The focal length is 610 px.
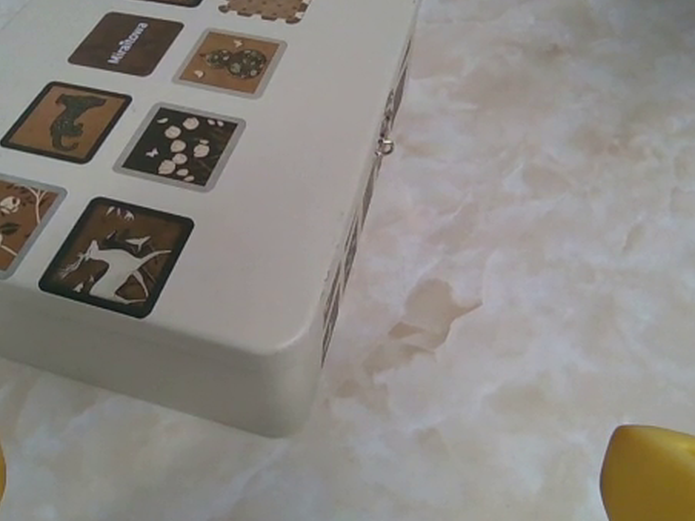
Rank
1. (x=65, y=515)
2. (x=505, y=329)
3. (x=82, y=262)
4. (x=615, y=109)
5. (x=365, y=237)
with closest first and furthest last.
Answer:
(x=82, y=262)
(x=65, y=515)
(x=505, y=329)
(x=365, y=237)
(x=615, y=109)

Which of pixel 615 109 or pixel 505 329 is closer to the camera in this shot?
pixel 505 329

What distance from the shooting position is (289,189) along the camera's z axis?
209 millimetres

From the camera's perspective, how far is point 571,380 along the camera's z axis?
265 mm

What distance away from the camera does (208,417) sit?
0.801 feet

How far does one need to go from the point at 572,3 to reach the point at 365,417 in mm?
336

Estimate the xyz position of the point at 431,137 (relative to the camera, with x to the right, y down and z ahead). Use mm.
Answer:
(47, -70, 346)

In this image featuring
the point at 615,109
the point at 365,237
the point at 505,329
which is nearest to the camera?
the point at 505,329

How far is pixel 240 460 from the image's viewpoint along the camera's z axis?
0.783 feet

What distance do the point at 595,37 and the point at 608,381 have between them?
0.816ft

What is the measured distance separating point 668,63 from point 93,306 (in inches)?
14.81

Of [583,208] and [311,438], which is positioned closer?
[311,438]

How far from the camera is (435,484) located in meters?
0.237

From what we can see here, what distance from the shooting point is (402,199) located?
0.319 metres

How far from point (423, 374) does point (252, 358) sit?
0.344 ft

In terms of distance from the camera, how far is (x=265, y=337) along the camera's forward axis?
178mm

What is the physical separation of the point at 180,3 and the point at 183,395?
176 millimetres

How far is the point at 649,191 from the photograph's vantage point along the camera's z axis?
0.328 metres

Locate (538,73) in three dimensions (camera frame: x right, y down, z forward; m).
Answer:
(0.119, -0.117, 0.382)

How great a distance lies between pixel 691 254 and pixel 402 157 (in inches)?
5.89

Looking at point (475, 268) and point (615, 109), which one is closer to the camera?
point (475, 268)

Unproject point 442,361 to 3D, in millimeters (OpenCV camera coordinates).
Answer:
(40, 44, 267)

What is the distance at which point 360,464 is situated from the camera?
240 mm
